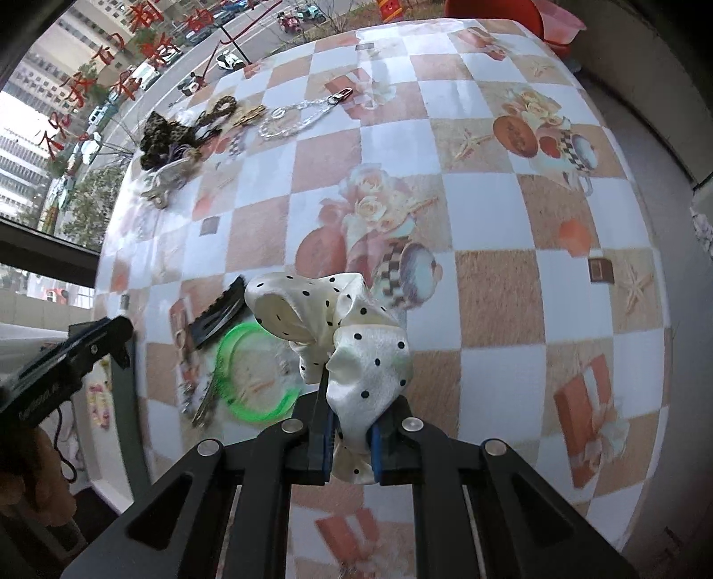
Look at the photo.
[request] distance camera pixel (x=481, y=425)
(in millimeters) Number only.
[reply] 154
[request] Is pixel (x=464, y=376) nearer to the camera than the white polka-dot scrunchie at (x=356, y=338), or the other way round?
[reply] white polka-dot scrunchie at (x=356, y=338)
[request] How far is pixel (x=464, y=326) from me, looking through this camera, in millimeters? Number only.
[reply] 168
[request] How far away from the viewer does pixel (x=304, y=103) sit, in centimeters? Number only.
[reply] 24.5
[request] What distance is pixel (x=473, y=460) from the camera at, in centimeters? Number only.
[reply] 6.2
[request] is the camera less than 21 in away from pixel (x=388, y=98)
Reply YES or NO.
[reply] YES
